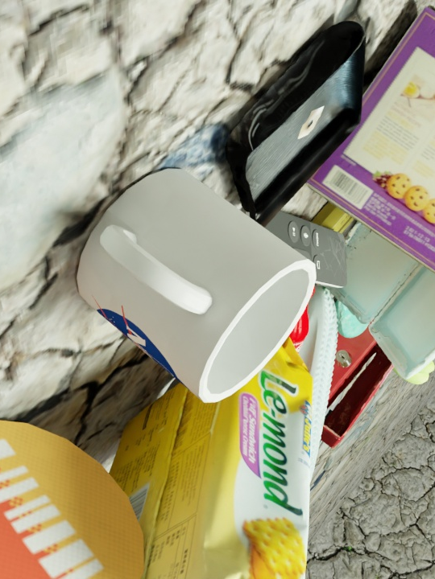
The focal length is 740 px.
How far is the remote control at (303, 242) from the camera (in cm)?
55.1
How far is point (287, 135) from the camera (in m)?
0.441
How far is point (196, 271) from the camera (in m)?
0.336
